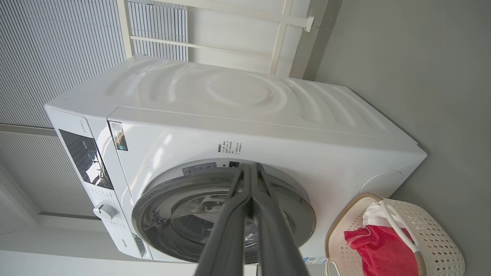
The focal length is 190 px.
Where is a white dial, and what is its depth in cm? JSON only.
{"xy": [104, 211], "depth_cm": 51.5}
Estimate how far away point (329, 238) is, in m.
0.568
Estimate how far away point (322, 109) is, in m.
0.528
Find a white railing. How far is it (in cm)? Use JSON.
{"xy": [284, 18], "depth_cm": 102.3}
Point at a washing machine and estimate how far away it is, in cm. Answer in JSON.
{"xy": [164, 122], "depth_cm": 37.4}
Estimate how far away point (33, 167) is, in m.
1.605
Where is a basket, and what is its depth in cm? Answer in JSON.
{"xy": [435, 250], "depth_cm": 31.9}
